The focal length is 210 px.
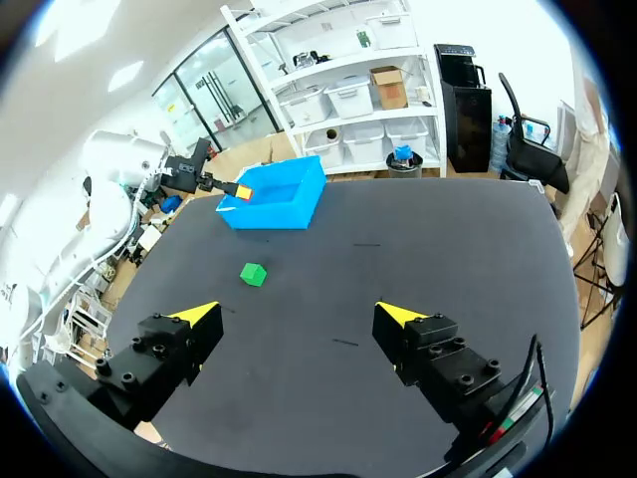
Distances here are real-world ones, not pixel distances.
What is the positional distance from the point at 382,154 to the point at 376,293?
1376 millimetres

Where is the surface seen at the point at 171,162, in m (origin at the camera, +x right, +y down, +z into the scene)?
(-0.250, -0.129, 0.317)

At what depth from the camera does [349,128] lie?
1452mm

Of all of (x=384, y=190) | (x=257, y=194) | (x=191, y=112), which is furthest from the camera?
(x=191, y=112)

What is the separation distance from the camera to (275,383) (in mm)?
231

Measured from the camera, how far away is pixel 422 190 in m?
0.367

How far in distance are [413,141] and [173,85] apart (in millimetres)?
4368

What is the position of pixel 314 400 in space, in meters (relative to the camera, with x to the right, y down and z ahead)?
(0.009, 0.210, 0.200)

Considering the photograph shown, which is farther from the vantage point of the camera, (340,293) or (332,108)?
(332,108)

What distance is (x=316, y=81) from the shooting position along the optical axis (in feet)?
4.853

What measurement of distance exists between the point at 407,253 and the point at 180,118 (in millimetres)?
4831

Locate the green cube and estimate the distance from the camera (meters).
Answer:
(253, 274), 0.347 meters

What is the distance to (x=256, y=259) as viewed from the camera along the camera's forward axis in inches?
16.22

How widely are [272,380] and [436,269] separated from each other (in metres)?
0.279

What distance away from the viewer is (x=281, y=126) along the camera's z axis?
335.9 centimetres

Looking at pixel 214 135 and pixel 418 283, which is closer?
pixel 418 283

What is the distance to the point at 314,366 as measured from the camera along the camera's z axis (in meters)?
0.234

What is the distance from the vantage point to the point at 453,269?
0.802 ft
